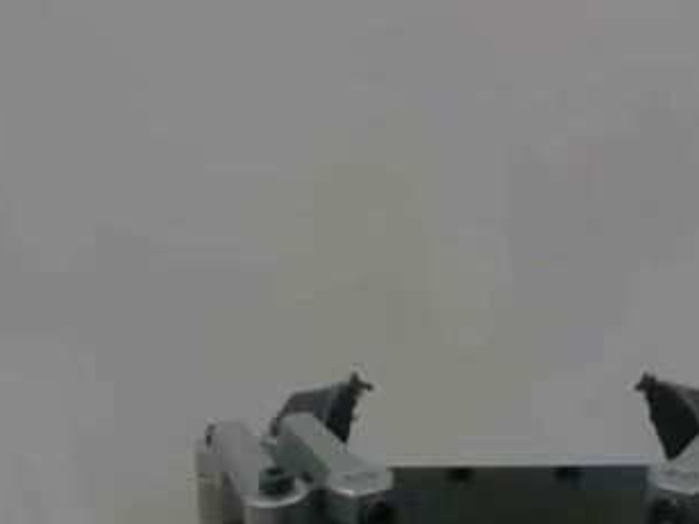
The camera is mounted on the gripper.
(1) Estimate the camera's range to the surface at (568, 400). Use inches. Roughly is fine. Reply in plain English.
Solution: In camera coordinates, the surface at (568, 400) has a depth of 25in.
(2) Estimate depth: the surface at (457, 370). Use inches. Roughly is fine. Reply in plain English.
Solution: The photo places the surface at (457, 370) at a depth of 25in.
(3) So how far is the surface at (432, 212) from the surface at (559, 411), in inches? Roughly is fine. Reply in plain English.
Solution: From the surface at (432, 212) to the surface at (559, 411) it is 8in.
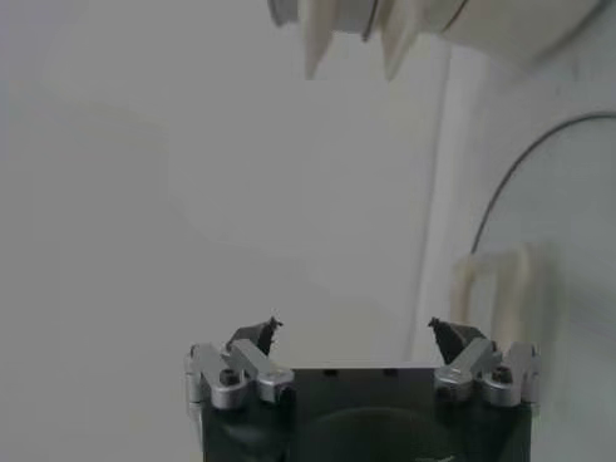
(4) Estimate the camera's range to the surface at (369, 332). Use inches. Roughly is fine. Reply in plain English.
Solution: In camera coordinates, the surface at (369, 332) has a depth of 23in.
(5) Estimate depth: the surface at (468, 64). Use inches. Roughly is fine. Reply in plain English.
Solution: The photo places the surface at (468, 64) at a depth of 19in.
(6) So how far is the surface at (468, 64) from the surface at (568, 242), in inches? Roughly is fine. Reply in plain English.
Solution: From the surface at (468, 64) to the surface at (568, 242) it is 12in.
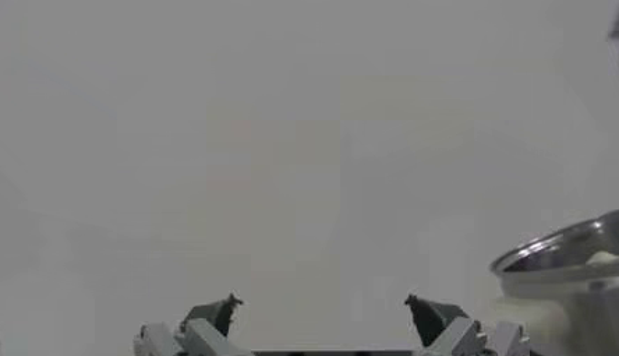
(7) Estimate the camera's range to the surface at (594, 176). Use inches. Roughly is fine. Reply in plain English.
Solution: In camera coordinates, the surface at (594, 176) has a depth of 25in.
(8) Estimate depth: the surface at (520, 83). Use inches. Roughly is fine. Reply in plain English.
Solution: The photo places the surface at (520, 83) at a depth of 26in.
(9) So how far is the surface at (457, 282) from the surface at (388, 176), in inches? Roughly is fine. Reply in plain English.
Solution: From the surface at (457, 282) to the surface at (388, 176) it is 7in.
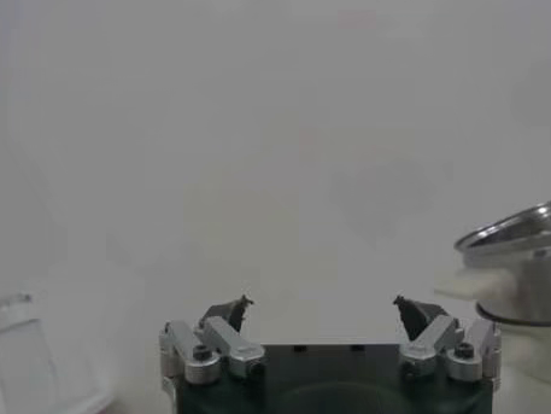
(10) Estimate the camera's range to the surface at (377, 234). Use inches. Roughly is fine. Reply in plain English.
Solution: In camera coordinates, the surface at (377, 234) has a depth of 25in.
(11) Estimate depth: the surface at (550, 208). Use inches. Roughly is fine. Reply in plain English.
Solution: The photo places the surface at (550, 208) at a depth of 19in.
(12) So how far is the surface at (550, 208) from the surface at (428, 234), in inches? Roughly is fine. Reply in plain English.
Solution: From the surface at (550, 208) to the surface at (428, 234) it is 7in.
